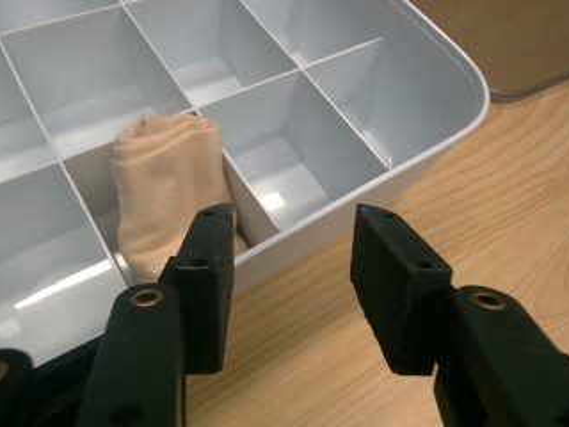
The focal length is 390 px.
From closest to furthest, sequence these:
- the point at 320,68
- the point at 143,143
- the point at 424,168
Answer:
the point at 143,143, the point at 424,168, the point at 320,68

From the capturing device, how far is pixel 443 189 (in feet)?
0.835

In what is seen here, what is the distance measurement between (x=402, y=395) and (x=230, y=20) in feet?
0.750

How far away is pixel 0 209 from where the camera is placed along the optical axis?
14.9 cm

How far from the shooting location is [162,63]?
0.181 metres

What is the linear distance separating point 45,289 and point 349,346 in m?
0.151

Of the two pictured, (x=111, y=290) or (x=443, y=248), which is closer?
(x=111, y=290)

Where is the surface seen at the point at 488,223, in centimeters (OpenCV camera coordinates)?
(12.6, 0.6, 24.9)

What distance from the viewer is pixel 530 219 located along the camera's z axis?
256 mm

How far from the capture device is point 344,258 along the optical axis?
218 mm

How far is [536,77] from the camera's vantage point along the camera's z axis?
323 millimetres

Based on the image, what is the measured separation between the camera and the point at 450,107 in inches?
7.90

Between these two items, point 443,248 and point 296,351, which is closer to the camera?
point 296,351

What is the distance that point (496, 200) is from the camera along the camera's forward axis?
25.9 centimetres

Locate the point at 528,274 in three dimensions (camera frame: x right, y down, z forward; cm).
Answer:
(14.4, 3.6, 23.7)

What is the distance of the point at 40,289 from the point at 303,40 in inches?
8.93

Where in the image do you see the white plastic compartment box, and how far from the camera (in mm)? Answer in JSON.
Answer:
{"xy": [431, 98], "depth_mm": 212}

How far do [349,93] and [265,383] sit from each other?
177 millimetres
